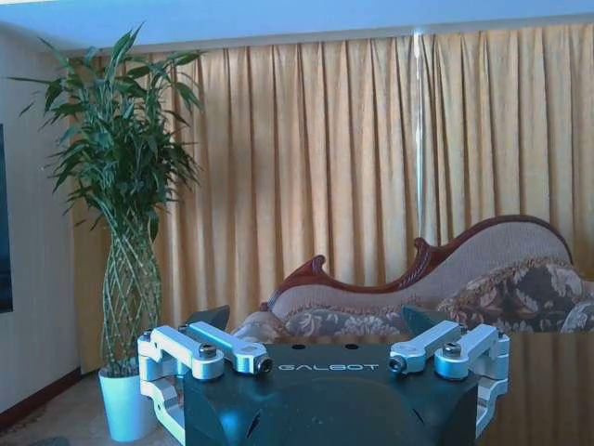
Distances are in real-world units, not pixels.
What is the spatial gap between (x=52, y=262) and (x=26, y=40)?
1.421 m

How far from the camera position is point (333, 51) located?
2.566m

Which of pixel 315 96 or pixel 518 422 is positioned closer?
pixel 518 422

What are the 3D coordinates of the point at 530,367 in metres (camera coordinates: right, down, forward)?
(0.410, 0.247, 0.641)

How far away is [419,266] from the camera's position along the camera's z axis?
6.640 ft

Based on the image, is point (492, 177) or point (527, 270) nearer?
point (527, 270)

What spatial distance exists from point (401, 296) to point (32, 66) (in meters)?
2.714

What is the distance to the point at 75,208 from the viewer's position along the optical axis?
2.648m

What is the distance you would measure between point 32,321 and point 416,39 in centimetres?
315.7

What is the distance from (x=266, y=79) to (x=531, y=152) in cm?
191.8

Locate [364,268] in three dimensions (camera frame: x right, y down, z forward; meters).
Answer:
(0.463, 0.284, 2.579)

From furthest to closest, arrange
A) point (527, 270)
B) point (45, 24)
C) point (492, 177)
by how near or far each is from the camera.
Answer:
point (492, 177)
point (45, 24)
point (527, 270)

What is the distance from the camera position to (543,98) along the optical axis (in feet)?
8.186

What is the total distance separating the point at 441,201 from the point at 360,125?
772 mm

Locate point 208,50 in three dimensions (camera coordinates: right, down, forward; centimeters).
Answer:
(-64.1, -125.7, 257.6)

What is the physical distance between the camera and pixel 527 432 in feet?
1.499

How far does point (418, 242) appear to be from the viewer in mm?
2020

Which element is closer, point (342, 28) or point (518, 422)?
point (518, 422)

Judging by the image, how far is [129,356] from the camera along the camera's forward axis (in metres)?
2.019

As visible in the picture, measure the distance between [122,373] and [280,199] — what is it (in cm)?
145.4

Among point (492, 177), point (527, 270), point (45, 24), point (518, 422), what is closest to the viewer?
point (518, 422)

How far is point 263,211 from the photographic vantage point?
8.591 ft

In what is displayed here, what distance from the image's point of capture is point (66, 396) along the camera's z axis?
94.84 inches
